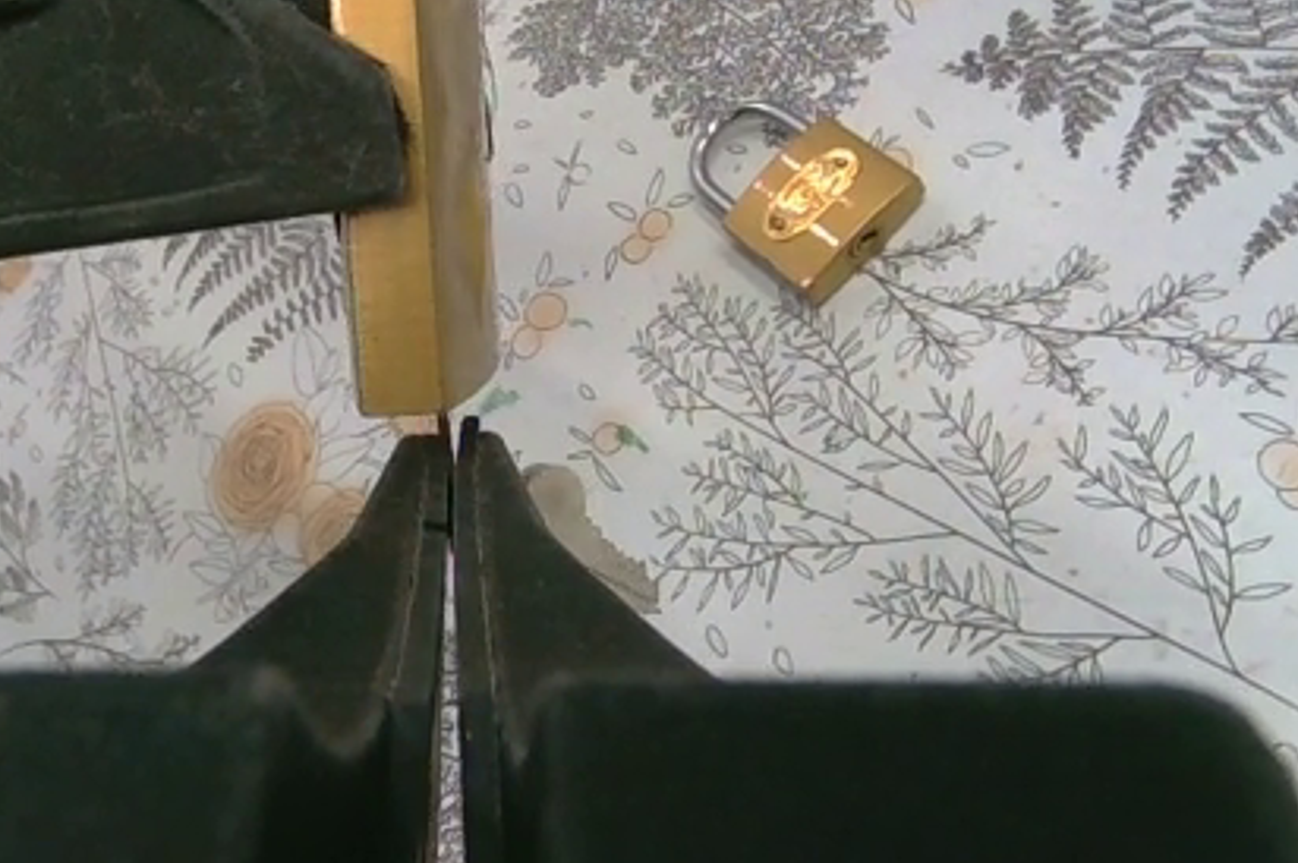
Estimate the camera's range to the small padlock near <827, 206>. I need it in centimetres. 28.3 centimetres.
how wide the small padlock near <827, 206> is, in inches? I'd say 1.4 inches.
